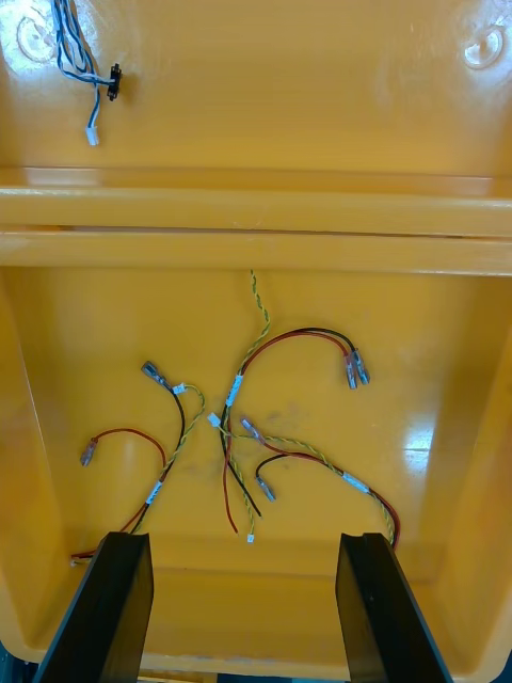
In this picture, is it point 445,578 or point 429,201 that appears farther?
point 445,578

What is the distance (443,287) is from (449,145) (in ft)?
0.241

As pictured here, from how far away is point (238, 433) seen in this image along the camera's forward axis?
282 mm

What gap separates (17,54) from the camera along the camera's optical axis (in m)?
0.197

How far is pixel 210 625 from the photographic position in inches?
12.22

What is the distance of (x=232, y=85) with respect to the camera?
19.8cm

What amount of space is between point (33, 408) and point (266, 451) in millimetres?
160

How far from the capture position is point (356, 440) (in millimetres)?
282

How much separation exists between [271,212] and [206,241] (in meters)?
0.028

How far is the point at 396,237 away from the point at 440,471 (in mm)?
197

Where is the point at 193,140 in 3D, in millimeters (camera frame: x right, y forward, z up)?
(-27, 209, 100)

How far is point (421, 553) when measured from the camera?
324mm

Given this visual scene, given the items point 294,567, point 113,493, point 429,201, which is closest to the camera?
point 429,201

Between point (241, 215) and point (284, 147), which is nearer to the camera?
point (241, 215)

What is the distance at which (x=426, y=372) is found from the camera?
25.8 centimetres

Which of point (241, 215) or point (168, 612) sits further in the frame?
point (168, 612)

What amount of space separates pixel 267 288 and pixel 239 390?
0.069 m

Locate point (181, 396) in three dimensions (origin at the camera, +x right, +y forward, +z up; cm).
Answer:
(-4.2, 27.1, -3.5)

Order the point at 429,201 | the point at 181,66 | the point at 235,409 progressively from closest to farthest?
the point at 429,201 < the point at 181,66 < the point at 235,409

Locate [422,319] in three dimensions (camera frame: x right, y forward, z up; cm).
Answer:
(10.2, 24.4, 1.3)

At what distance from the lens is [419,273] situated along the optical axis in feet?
0.555

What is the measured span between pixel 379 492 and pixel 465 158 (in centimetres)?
22.0

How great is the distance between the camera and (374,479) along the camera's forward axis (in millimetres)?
295
